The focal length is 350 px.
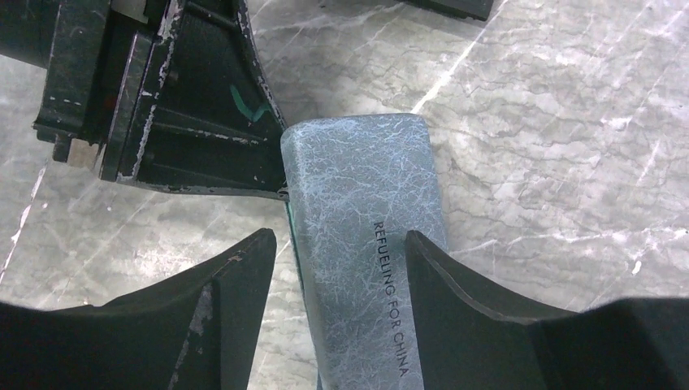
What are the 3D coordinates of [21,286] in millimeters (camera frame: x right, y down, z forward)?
(-187, 53, 198)

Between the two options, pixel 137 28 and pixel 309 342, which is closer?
pixel 137 28

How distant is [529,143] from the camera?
0.662 feet

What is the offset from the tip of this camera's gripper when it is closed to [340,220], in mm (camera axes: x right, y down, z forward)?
(1, -7, 1)

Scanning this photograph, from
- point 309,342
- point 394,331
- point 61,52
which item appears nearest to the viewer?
point 61,52

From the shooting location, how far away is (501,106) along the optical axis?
202 millimetres

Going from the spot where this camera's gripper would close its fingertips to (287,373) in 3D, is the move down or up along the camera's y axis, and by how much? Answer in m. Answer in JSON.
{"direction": "down", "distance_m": 0.083}

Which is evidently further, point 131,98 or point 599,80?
point 599,80

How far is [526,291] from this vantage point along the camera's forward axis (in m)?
0.200

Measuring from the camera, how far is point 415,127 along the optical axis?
0.168m

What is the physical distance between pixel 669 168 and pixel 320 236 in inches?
8.15

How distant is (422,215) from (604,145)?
12.5 centimetres

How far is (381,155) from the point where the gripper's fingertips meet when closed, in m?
0.042

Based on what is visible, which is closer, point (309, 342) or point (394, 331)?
point (394, 331)

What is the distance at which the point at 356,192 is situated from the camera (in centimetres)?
15.4

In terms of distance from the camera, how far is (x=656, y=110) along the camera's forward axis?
20.3 centimetres

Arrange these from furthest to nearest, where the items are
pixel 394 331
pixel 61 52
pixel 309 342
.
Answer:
1. pixel 309 342
2. pixel 394 331
3. pixel 61 52

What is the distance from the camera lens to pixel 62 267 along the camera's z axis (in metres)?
0.198

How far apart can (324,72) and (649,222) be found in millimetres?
206

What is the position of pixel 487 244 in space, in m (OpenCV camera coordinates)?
(0.078, 0.029, 0.200)

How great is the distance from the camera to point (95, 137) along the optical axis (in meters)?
0.107

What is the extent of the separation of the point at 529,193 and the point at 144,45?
195mm

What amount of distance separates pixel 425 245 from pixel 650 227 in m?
0.168

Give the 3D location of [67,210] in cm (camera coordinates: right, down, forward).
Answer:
(-16.2, 1.0, 19.9)

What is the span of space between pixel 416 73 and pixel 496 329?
17.3 cm

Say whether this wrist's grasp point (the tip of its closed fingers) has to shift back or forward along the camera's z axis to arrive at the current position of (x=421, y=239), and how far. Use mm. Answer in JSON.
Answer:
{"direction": "back", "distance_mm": 21}

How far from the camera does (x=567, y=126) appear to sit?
202 mm
